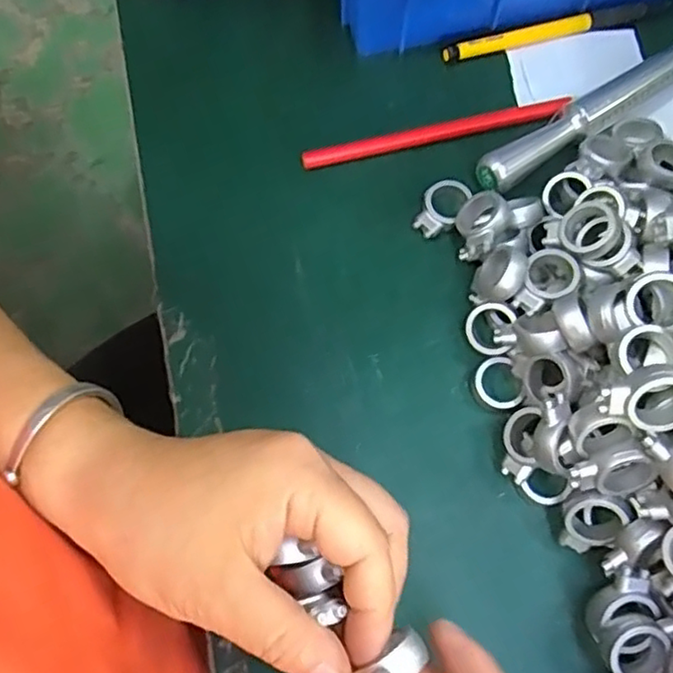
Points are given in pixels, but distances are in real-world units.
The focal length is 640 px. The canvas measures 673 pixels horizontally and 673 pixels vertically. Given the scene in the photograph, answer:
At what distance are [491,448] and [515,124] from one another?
180 millimetres

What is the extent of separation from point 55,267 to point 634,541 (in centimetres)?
115.8

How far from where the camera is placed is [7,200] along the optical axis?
1.20 m

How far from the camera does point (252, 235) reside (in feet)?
1.12

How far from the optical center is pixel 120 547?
0.20m

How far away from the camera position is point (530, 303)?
295mm

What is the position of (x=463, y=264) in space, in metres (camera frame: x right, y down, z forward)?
(0.066, -0.037, 0.330)

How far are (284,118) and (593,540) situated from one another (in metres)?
0.27

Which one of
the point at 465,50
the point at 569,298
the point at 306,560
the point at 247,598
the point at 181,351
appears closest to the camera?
the point at 247,598

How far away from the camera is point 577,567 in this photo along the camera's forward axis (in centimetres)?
28.9

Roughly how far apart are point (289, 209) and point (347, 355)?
8.9cm

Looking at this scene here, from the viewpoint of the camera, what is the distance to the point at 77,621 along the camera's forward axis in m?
0.21

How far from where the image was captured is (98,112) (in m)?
1.23

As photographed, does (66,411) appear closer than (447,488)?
Yes

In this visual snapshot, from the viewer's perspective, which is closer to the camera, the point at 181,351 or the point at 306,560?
the point at 306,560

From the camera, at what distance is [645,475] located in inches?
10.36

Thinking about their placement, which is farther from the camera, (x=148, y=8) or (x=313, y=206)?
(x=148, y=8)

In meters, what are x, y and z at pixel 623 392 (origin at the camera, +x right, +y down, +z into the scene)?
(0.110, 0.022, 0.244)

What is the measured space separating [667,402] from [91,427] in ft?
0.72

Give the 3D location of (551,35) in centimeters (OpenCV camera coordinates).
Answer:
(12.6, -17.7, 37.5)

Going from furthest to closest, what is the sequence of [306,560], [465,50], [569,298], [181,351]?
[465,50]
[181,351]
[569,298]
[306,560]

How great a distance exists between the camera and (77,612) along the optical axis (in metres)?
0.21

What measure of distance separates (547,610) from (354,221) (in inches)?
8.24
